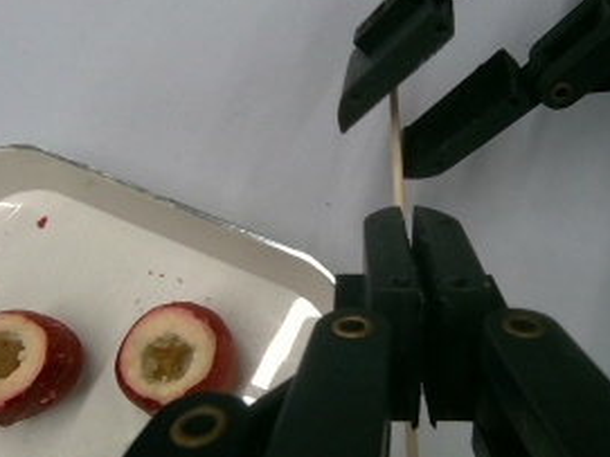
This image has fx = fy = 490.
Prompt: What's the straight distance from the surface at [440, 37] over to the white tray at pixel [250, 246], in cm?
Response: 7.9 centimeters.

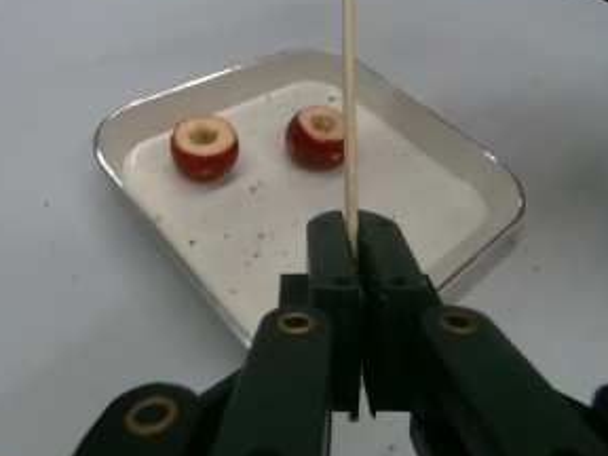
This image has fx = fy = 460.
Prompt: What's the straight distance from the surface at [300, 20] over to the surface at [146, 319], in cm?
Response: 24.2 centimeters.

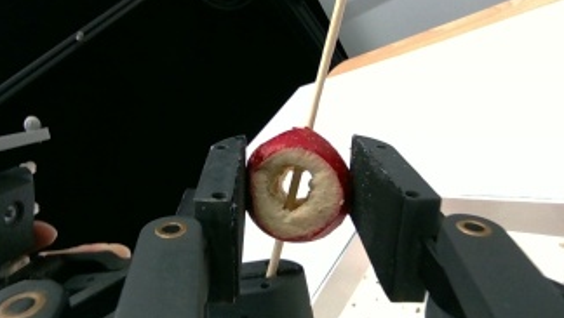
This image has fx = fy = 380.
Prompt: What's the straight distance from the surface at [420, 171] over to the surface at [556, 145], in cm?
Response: 8.2 centimeters.

